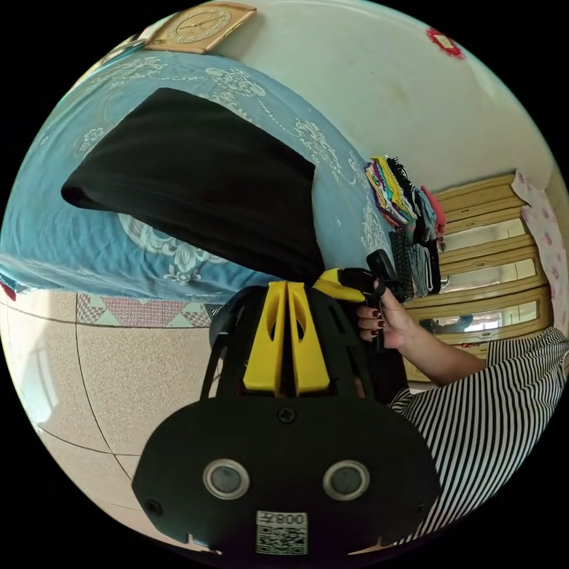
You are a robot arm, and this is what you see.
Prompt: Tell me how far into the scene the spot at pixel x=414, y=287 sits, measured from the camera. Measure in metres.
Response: 1.377 metres.

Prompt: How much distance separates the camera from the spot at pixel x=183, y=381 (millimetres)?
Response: 746 millimetres.

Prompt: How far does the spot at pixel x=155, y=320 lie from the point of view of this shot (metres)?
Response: 0.725 metres.

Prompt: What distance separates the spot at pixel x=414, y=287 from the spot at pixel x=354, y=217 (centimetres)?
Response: 120.5 centimetres.

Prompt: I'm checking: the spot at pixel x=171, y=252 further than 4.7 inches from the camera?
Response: Yep.

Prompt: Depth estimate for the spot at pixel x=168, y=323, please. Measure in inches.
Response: 30.6 inches.

